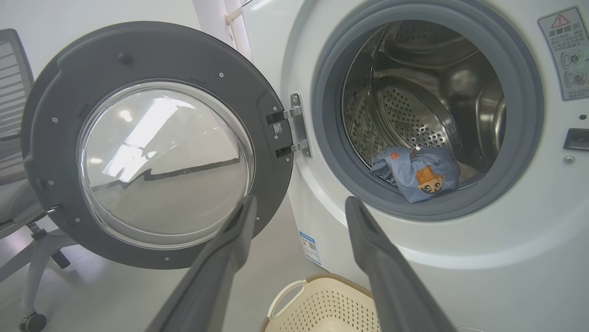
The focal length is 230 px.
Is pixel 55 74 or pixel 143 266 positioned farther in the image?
pixel 143 266

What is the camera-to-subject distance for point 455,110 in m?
0.529

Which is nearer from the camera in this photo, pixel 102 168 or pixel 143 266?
pixel 102 168

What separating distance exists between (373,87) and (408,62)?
0.335ft

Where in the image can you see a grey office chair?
(19, 194)

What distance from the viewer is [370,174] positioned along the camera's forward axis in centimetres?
45.3

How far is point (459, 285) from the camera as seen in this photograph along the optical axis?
1.088 ft

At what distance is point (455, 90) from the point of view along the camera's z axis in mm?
510

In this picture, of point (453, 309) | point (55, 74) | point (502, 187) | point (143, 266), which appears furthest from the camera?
point (143, 266)

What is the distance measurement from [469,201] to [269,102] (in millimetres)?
345

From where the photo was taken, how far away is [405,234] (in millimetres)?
391

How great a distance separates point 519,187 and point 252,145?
383 millimetres

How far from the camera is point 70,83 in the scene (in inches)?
12.15

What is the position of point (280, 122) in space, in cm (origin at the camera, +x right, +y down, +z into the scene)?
(-2.5, -8.2, 43.8)

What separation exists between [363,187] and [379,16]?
10.91 inches

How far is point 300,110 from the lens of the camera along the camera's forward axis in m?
0.447

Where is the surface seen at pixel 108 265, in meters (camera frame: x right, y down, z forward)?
(-0.767, 0.418, 0.916)

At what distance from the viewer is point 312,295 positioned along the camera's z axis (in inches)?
19.16
